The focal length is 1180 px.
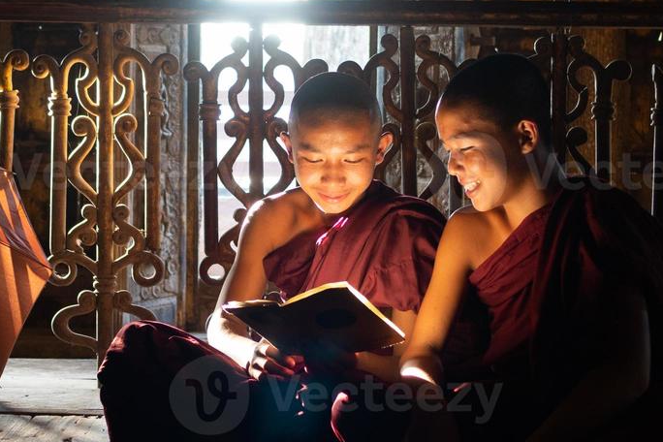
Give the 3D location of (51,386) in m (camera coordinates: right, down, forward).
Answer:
(-0.99, 0.59, 4.15)

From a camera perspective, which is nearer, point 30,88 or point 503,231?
point 503,231

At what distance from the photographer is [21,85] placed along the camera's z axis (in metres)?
8.15

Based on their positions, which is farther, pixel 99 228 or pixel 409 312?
pixel 99 228

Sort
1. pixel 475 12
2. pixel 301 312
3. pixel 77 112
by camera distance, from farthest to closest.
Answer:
pixel 77 112 > pixel 475 12 > pixel 301 312

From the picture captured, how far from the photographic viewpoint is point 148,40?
7883 millimetres

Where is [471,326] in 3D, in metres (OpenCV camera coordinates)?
(0.34, 0.26, 2.89)

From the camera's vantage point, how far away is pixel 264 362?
9.38ft

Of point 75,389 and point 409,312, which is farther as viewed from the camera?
point 75,389

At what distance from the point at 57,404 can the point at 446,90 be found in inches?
69.9

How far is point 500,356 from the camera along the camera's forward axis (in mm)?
2784

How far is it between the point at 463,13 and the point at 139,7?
1.10m

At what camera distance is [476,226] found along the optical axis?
112 inches

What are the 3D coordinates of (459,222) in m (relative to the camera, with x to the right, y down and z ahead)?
(0.31, 0.00, 2.83)

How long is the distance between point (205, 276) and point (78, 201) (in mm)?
4248

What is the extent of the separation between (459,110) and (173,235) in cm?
585

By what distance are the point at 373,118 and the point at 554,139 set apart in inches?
53.4

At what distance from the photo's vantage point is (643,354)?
8.41ft

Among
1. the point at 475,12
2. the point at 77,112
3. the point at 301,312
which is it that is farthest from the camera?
the point at 77,112

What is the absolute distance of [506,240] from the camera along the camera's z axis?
2.79 meters

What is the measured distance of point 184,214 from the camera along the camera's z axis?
8.42 meters

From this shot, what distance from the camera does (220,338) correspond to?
3.07 metres

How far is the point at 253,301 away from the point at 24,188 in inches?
228
